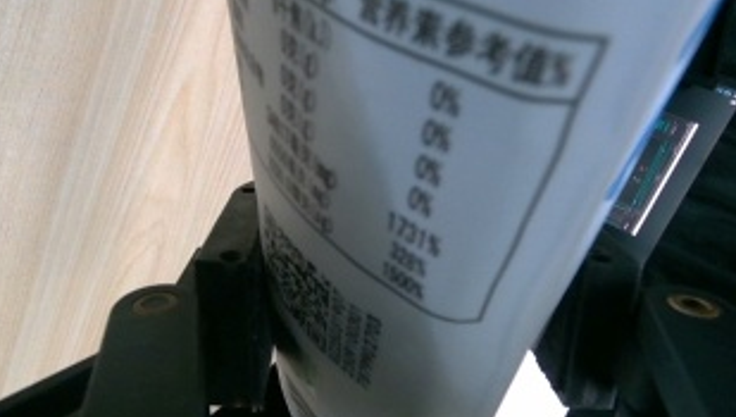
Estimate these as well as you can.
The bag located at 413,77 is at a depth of 5 centimetres.
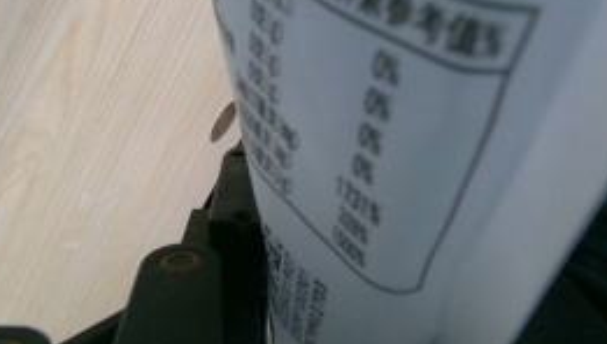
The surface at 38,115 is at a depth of 24 centimetres.
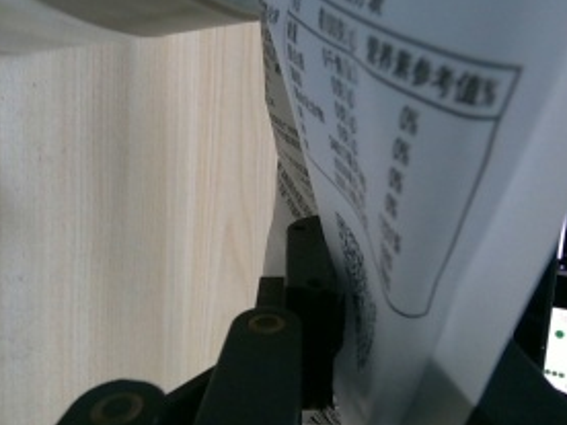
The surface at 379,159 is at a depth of 6 centimetres.
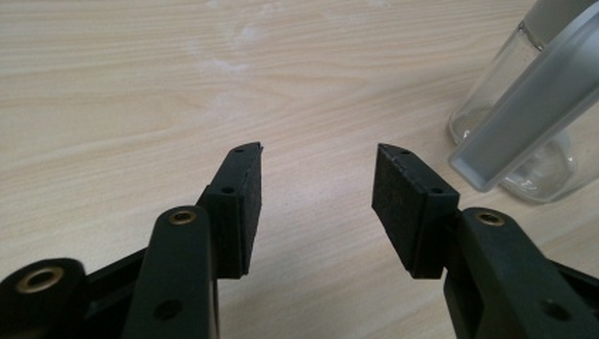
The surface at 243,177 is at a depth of 9 centimetres.
